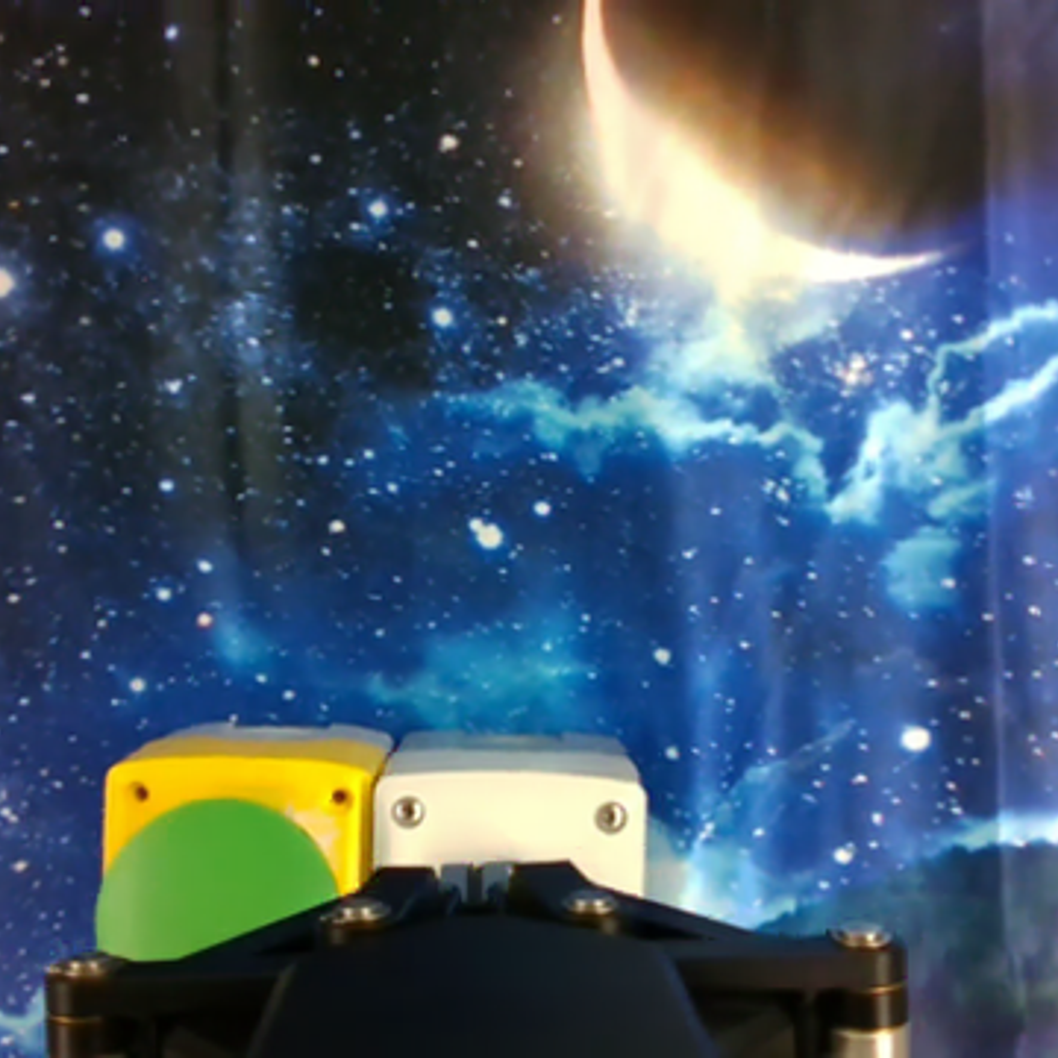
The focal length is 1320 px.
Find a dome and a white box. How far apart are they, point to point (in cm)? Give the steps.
Dome: pixel (216, 880), depth ≈ 32.6 cm
White box: pixel (512, 800), depth ≈ 33.8 cm
Offset in the image plane ≈ 7.5 cm
Depth offset = 33.8 - 32.6 = 1.2 cm
Distance = √(offset in the image plane² + depth offset²) = √(7.5² + 1.2²) = 7.6 cm
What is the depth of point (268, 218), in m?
0.41
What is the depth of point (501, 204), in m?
0.41
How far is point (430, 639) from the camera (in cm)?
40.9
